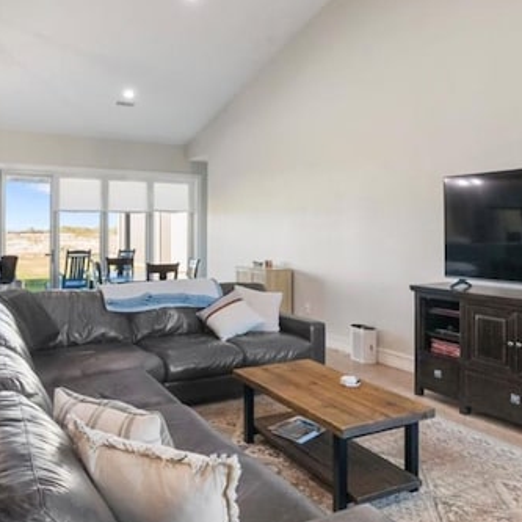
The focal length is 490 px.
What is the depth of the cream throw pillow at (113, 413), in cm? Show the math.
Edge pixels: (52, 403), (169, 431)
Actual span ≈ 34.7 cm
Apparent span = √((169 - 52)² + (431 - 403)²) = 120 px
Depth = focal length · actual span / apparent span = 490 · 34.7 / 120 = 141.7 cm
